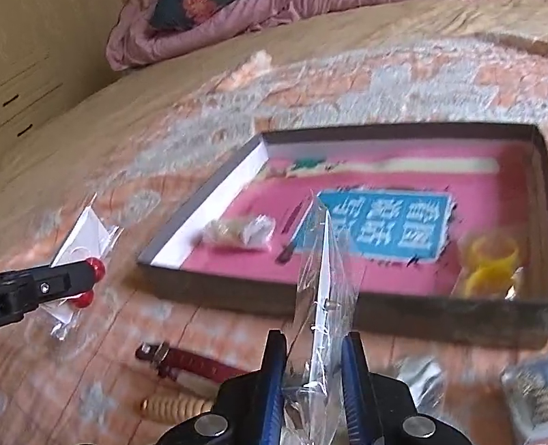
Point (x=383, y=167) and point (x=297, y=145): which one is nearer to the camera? Point (x=383, y=167) is closest.
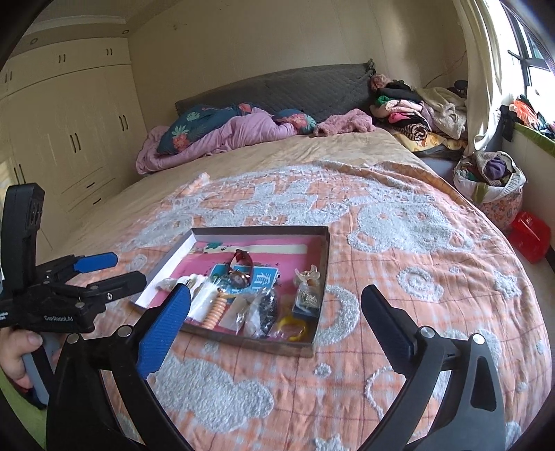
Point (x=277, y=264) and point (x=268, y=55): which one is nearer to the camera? Point (x=277, y=264) is closest.
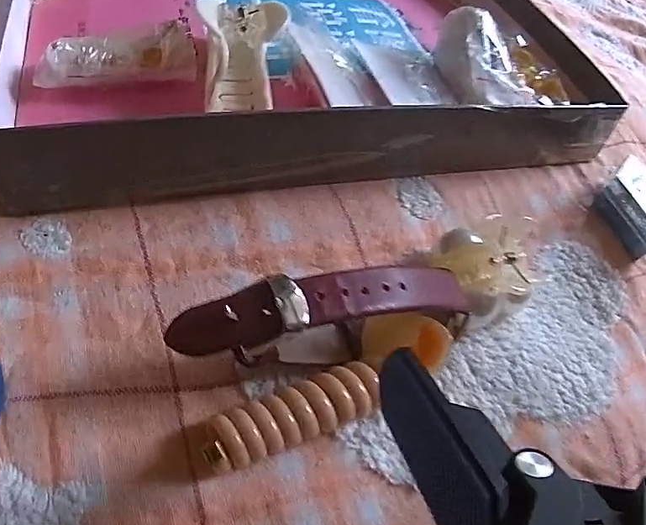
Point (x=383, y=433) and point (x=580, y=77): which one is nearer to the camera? Point (x=383, y=433) is closest.
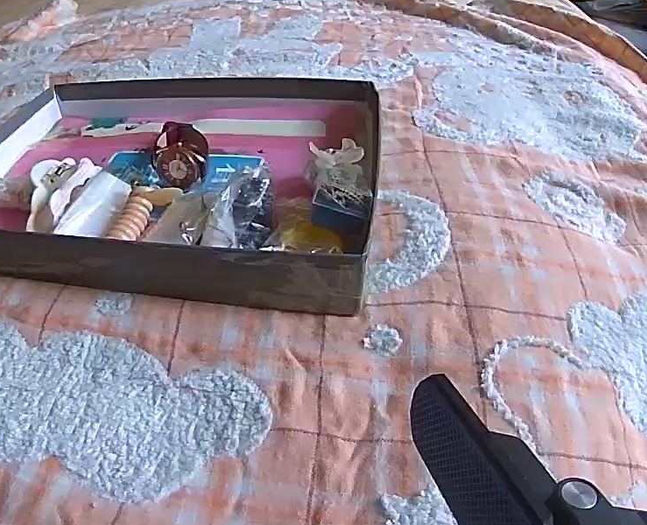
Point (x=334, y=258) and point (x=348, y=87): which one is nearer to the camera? Point (x=334, y=258) is closest.
